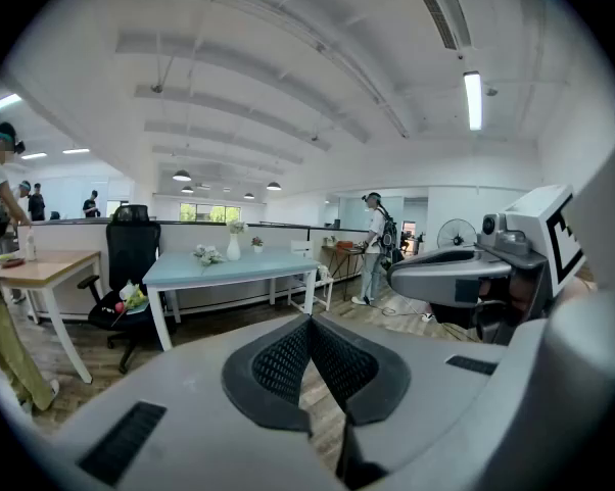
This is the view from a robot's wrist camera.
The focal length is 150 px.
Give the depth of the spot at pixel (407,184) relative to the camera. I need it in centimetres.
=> 318.8cm
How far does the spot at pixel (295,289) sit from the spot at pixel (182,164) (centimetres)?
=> 668.2cm
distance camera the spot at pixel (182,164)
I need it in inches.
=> 186.1in
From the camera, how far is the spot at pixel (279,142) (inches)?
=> 176.6in
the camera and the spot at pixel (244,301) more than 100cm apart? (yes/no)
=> yes
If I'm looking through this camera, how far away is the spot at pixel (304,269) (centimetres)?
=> 120.7cm
